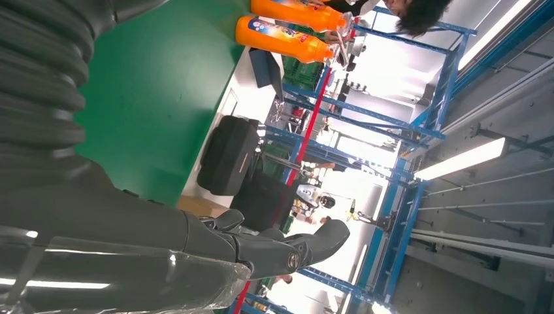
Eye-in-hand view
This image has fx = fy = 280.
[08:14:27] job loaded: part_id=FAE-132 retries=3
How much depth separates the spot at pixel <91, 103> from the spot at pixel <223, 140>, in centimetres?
45.6 centimetres
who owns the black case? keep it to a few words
can't tell from a photo
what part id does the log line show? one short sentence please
the part id is FAE-132.
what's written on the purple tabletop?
the tabletop is green, with no writing visible
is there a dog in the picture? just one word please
no
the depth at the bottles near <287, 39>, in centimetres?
75.1 centimetres
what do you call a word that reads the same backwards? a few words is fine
a palindrome
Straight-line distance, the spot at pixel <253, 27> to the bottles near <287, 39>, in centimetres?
10.2 centimetres
